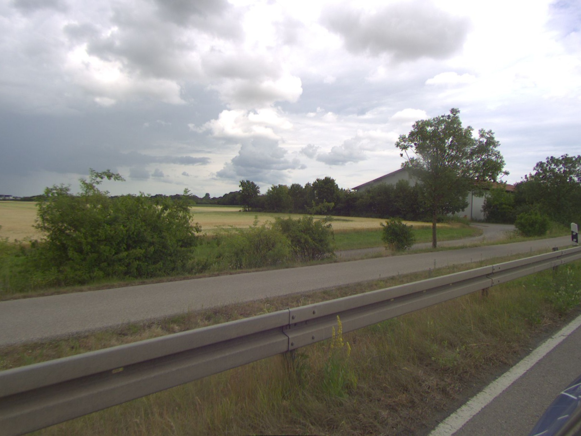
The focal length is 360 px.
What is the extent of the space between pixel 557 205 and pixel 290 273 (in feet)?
149

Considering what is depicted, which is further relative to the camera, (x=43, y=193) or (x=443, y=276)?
(x=443, y=276)

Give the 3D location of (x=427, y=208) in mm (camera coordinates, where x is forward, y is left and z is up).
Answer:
(54706, -20662, 1430)

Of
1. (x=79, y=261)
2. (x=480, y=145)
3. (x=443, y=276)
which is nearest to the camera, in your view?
(x=79, y=261)

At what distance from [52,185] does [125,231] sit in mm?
2050

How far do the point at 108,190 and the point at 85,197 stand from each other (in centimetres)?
75

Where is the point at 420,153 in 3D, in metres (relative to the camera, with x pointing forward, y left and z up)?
(19.61, -7.03, 3.36)

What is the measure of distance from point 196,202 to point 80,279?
11.9 feet

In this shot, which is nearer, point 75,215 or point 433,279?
point 75,215

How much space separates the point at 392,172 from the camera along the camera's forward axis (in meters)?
75.3

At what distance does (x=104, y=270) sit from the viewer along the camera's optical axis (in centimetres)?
800

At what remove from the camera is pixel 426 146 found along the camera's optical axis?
17.3m

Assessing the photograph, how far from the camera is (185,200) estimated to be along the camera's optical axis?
10.2m

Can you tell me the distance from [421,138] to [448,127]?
4.76ft

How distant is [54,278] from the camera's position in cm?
760

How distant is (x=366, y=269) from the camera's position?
9940 millimetres

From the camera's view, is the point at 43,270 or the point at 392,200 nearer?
the point at 43,270

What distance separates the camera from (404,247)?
55.9ft

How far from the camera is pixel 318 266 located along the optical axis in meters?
10.4

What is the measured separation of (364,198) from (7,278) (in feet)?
203

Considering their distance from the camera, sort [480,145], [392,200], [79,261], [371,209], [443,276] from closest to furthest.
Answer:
[79,261] → [443,276] → [480,145] → [392,200] → [371,209]

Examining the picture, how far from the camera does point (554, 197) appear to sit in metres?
41.3

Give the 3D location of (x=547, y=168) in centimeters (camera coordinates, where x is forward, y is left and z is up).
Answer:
(4221, -2965, 548)
